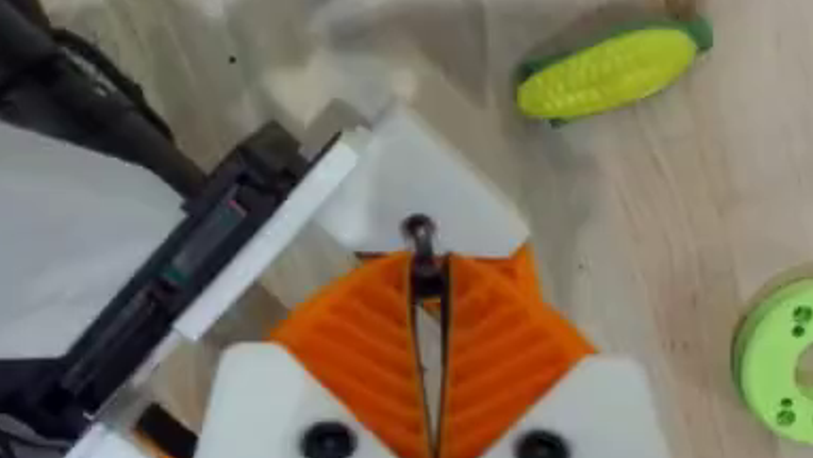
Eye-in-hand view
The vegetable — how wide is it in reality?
The estimated width of the vegetable is 4 cm.

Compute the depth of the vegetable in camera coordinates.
In this image, the depth of the vegetable is roughly 36 cm.

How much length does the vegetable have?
End to end, the vegetable spans about 9 cm.

